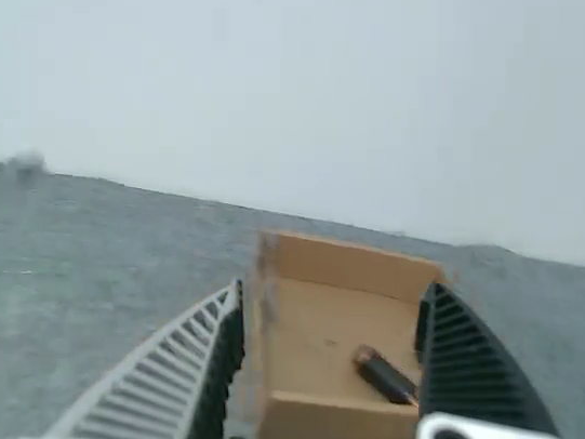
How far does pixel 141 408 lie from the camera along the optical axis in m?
0.08

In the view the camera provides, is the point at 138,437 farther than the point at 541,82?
No

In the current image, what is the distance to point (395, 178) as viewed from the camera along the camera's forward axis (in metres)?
0.53

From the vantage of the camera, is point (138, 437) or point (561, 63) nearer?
point (138, 437)

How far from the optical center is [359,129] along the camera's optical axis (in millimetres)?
488

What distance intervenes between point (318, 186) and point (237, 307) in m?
0.41

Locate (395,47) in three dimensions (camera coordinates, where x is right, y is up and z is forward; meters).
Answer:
(0.092, 0.155, 0.439)

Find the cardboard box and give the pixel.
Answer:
(319, 421)

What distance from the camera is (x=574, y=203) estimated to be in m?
0.56

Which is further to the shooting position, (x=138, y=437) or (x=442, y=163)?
(x=442, y=163)

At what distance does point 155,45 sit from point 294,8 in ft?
0.41

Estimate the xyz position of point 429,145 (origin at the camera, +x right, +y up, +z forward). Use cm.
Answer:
(14.1, 7.6, 50.5)

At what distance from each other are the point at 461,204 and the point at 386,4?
0.24 meters

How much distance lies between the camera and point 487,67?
456 mm

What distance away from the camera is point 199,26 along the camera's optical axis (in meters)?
0.42

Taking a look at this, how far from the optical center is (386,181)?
0.53 meters

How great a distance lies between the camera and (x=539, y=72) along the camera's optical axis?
463 mm

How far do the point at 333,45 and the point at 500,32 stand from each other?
0.15 metres
